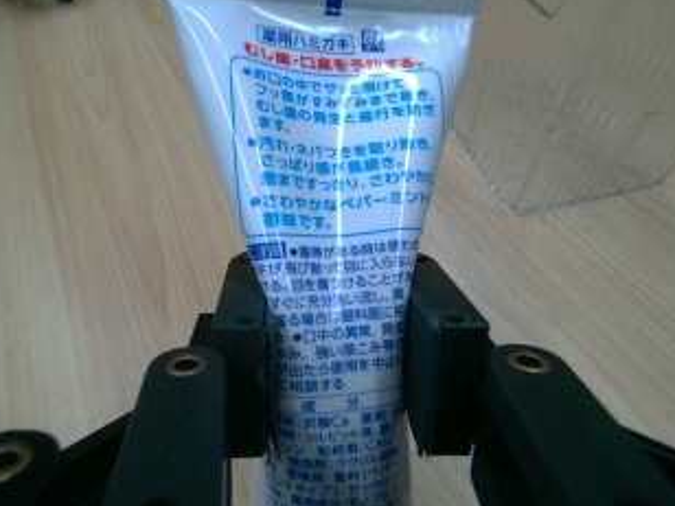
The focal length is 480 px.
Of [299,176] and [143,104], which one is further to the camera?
[143,104]

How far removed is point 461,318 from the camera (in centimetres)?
7.9

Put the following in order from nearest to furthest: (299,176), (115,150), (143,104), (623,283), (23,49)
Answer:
(299,176), (623,283), (115,150), (143,104), (23,49)

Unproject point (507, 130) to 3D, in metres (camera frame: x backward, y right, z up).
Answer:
(-0.204, 0.069, 0.051)

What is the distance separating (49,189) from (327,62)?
0.715 ft

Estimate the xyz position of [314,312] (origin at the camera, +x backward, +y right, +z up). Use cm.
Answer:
(-8.3, -0.4, -1.0)

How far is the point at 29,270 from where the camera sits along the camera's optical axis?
206 millimetres

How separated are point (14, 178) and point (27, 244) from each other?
5.1cm

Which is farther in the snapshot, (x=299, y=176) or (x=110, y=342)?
(x=110, y=342)

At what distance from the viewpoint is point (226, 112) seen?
78 mm

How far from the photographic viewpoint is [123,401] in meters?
0.173

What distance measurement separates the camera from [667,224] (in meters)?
0.227

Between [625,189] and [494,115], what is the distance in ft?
0.238

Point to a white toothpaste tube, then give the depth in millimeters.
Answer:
(338, 154), 80 millimeters

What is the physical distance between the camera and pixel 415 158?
8.3cm

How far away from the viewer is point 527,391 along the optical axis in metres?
0.067

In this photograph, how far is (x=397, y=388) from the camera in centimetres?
8.8

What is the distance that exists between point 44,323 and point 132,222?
61 millimetres
